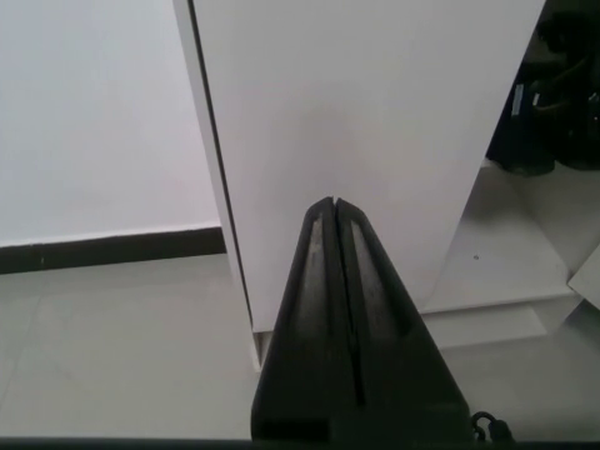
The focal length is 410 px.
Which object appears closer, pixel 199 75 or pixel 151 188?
pixel 199 75

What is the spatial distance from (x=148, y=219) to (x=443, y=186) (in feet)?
1.535

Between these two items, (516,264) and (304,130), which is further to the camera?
(516,264)

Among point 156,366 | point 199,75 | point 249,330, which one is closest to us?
point 199,75

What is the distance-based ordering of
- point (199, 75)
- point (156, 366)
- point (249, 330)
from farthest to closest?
1. point (156, 366)
2. point (249, 330)
3. point (199, 75)

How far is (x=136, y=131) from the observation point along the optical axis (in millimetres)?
555

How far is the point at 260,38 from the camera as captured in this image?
0.256 m

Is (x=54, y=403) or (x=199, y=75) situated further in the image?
(x=54, y=403)

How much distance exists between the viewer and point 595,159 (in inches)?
14.98

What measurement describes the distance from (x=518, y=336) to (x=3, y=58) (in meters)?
0.800

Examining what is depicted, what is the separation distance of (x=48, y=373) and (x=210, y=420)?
0.255 metres

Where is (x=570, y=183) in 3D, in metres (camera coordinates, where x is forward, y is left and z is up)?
(0.548, -0.366, 0.057)

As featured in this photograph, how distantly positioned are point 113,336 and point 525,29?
2.098ft

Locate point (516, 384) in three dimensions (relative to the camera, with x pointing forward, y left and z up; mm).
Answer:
(597, -321, -236)

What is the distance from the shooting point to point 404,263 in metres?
0.440

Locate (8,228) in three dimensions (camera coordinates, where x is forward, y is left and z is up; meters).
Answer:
(0.634, 0.454, -0.005)

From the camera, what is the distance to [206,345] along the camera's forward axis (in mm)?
618

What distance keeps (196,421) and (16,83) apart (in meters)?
0.489

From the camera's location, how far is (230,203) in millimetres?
345

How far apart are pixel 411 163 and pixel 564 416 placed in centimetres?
48.5

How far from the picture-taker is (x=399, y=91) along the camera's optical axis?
29.5cm

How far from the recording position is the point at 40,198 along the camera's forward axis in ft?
1.987

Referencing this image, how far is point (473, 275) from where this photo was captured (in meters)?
0.570
